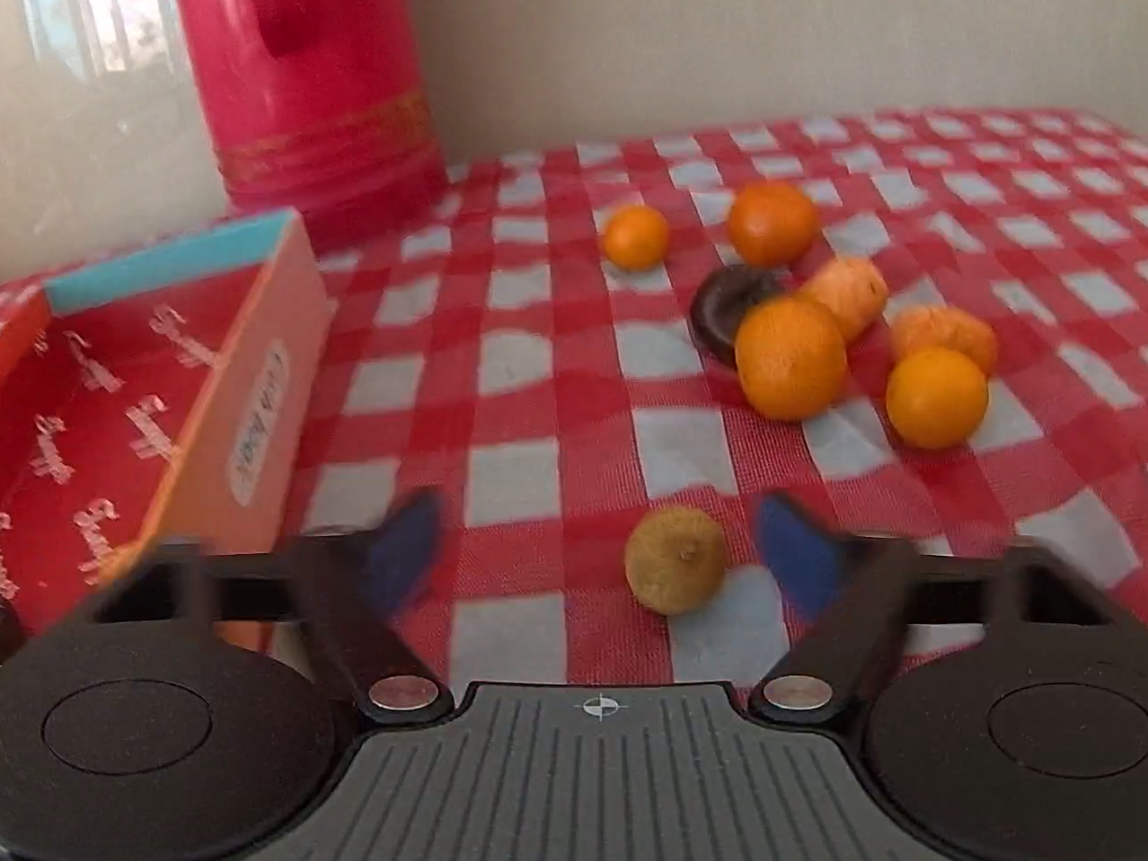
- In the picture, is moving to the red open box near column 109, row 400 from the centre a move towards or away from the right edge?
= away from
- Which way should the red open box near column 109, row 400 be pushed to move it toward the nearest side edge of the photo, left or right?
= left
